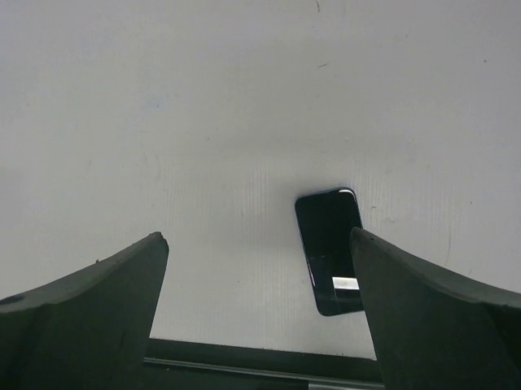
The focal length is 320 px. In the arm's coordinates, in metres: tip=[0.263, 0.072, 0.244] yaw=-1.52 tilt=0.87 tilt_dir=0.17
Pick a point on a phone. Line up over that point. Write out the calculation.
Phone: pixel (330, 248)
Spot straight below the gripper: (290, 210)
Offset right in the picture ≈ 0.048 m
Offset up in the picture ≈ -0.045 m
Picture right, in the arm's axes = (cos(yaw), sin(yaw)) = (cos(-1.52), sin(-1.52)) = (0.051, -0.999)
Picture up, in the arm's axes = (-sin(yaw), cos(yaw)) = (0.999, 0.051)
Move = offset right × picture right + offset up × picture up = 0.048 × (0.051, -0.999) + (-0.045) × (0.999, 0.051) = (-0.043, -0.050) m
Goal = tip + move = (0.263, 0.072) + (-0.043, -0.050) = (0.220, 0.022) m
Distance to move = √((-0.043)² + (-0.050)²) = 0.066 m
Lined up already (within 0.02 m)? 0.066 ≥ 0.02, so no
